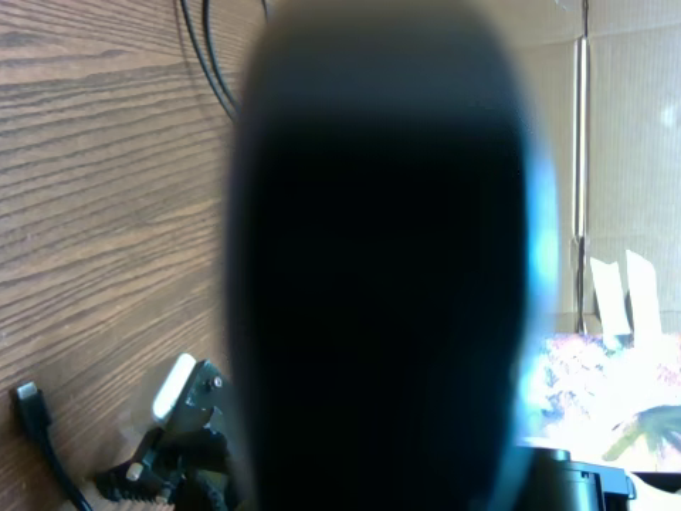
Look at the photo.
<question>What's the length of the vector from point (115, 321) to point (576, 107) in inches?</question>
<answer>34.6 inches</answer>
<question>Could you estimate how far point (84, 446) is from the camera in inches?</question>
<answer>11.1 inches</answer>
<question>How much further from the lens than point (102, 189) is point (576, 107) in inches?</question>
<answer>21.8 inches</answer>
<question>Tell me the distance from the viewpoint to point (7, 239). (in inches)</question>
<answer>9.6 inches</answer>
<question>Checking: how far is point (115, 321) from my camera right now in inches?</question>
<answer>12.2 inches</answer>
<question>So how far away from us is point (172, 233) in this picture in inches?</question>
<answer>14.6 inches</answer>
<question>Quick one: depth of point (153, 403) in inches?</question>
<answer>8.3 inches</answer>
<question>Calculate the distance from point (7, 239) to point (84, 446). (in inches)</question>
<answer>5.1 inches</answer>
